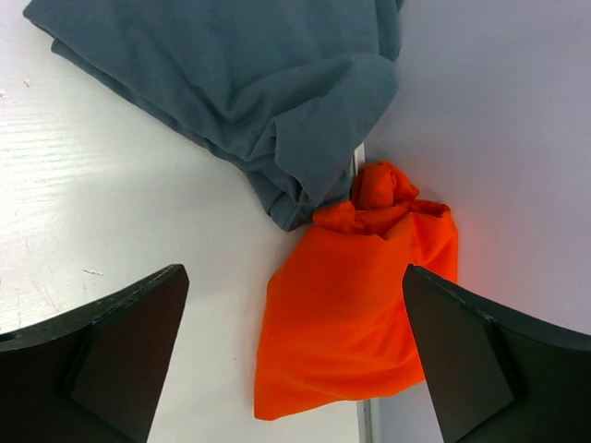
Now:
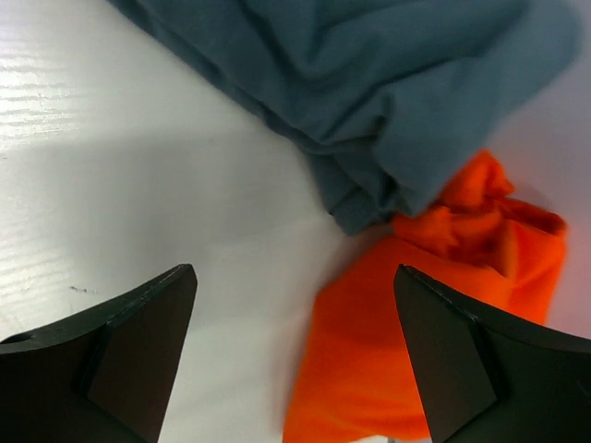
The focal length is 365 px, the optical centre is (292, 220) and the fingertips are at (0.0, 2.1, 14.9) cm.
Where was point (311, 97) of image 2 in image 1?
[236, 131]
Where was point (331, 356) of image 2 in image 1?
[287, 333]
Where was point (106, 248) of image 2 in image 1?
[112, 244]
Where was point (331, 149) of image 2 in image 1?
[255, 165]
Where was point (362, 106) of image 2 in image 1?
[262, 132]
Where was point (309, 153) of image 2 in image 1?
[245, 171]
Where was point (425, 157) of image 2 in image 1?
[307, 160]
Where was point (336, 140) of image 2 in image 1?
[255, 157]
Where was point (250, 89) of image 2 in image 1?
[197, 130]
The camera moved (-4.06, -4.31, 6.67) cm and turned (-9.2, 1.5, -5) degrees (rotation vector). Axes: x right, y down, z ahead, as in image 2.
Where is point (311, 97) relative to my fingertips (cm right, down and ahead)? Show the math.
In image 1: (236, 131)
Lens distortion: small
Corrected for the turn = (236, 131) rotated by (9.2, -1.5, 5) degrees = (234, 60)
Shift in x = 234 - 311 = -77 px
Pixels from centre = 234 - 292 = -58 px
Depth = (focal length * move right - pixels from centre * move ahead) / shift = (365 * (-4.06) - (-58) * 6.67) / (-77) = (-1481.9 - (-386.86)) / (-77) = -1095.04 / (-77) = 14.2 cm
Right of the camera = (x - centre x) * depth / focal length = (311 - 292) * 14.2 / 365 = 0.7 cm
Down from the camera = (y - centre y) * depth / focal length = (97 - 220) * 14.2 / 365 = -4.8 cm
From the fingertips = (right, down, depth) - fingertips = (0.7, -4.8, 14.2) - (0.0, 2.1, 14.9) = (0.7, -6.9, -0.7) cm
Would closing now pinch that exact spot? no
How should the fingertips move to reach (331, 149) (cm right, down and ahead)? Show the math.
In image 1: (255, 165)
Lens distortion: small
Corrected for the turn = (255, 165) rotated by (9.2, -1.5, 5) degrees = (251, 99)
Shift in x = 251 - 331 = -80 px
Pixels from centre = 251 - 292 = -41 px
Depth = (focal length * move right - pixels from centre * move ahead) / shift = (365 * (-4.06) - (-41) * 6.67) / (-80) = (-1481.9 - (-273.47)) / (-80) = -1208.43 / (-80) = 15.1 cm
Right of the camera = (x - centre x) * depth / focal length = (331 - 292) * 15.1 / 365 = 1.6 cm
Down from the camera = (y - centre y) * depth / focal length = (149 - 220) * 15.1 / 365 = -2.9 cm
From the fingertips = (right, down, depth) - fingertips = (1.6, -2.9, 15.1) - (0.0, 2.1, 14.9) = (1.6, -5.0, 0.2) cm
Would closing now pinch that exact spot? no
